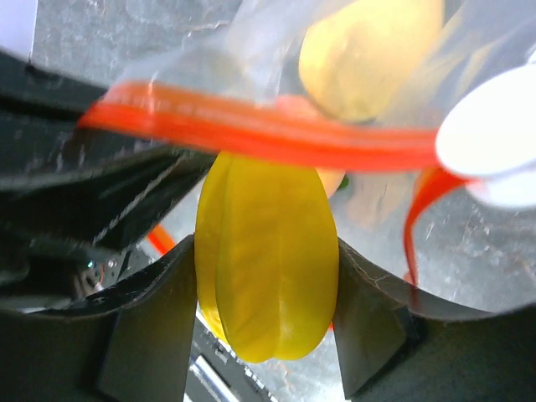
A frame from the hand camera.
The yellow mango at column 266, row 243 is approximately 5 centimetres in width.
